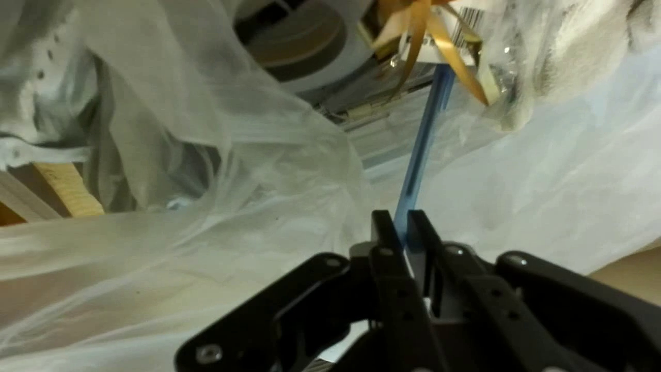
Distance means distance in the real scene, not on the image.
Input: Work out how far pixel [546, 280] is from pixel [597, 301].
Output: 0.013 metres
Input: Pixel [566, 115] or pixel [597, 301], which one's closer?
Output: pixel [597, 301]
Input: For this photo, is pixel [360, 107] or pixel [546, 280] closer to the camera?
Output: pixel [546, 280]
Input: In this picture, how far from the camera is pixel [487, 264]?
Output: 0.128 metres
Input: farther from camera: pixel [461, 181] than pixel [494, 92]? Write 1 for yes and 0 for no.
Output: 1
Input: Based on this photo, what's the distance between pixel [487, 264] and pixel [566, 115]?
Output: 0.184 metres
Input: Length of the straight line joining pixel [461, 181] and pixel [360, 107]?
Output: 0.100 metres
